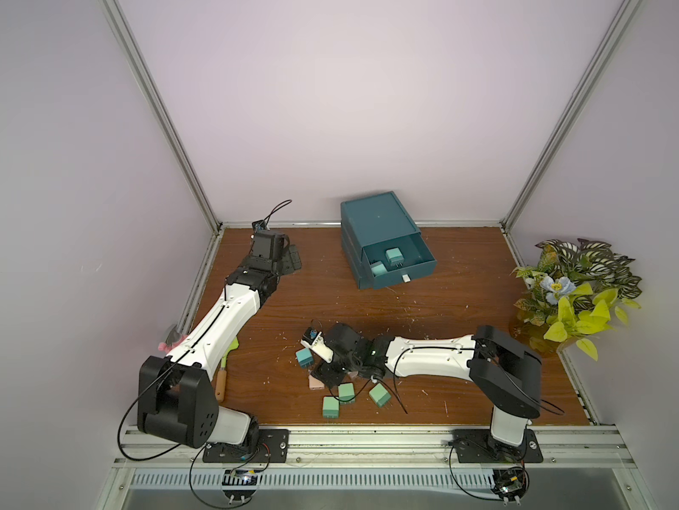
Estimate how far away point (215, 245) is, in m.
1.221
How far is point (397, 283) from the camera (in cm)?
82.4
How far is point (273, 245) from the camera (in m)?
0.655
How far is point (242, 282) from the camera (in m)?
0.596
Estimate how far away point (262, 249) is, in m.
0.643
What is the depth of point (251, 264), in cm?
65.2
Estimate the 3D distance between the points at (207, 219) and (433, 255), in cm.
87.7
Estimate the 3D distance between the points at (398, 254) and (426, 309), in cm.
22.6
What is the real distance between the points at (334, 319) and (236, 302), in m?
0.473
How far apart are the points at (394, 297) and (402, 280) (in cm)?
19.2
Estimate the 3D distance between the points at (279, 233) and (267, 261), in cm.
7.4
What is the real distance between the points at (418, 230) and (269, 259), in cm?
46.9
